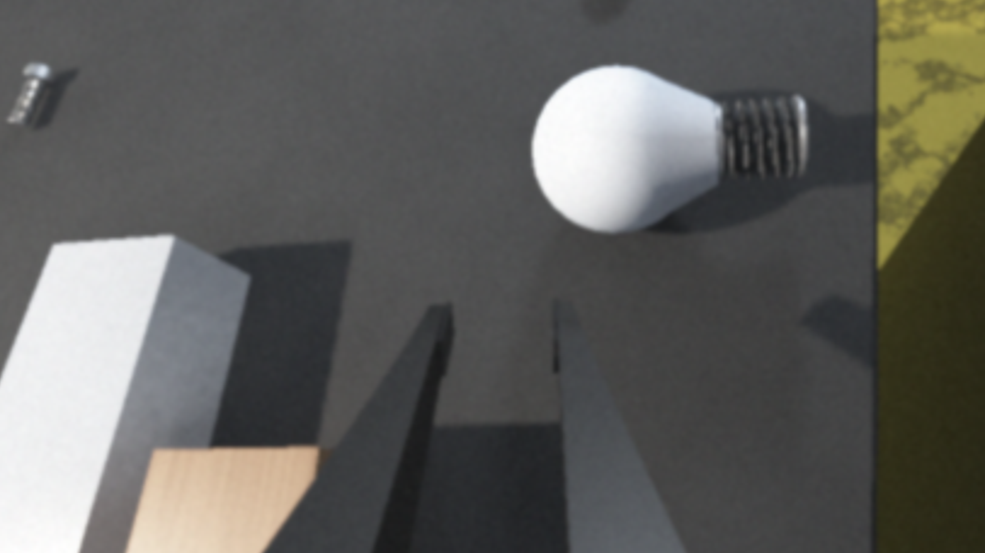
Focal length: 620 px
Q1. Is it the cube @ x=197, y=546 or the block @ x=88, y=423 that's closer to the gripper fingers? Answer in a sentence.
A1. I'd say the cube.

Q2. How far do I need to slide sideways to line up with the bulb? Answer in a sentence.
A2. It comes to 4.2 cm right.

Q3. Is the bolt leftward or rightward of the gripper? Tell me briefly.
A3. Left, as far as I can tell.

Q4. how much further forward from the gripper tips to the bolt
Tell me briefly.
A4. 19.8 cm ahead.

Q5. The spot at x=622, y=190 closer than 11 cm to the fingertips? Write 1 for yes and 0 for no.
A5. 1

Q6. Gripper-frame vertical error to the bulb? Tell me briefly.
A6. Should be 2.2 cm up.

